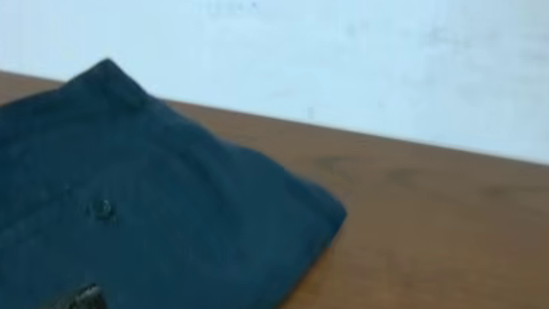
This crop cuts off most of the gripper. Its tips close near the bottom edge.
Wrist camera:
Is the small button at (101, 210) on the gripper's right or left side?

left

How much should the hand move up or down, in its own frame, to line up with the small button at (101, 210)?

down: 9.5 centimeters

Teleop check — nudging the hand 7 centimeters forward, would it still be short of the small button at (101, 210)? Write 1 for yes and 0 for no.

1

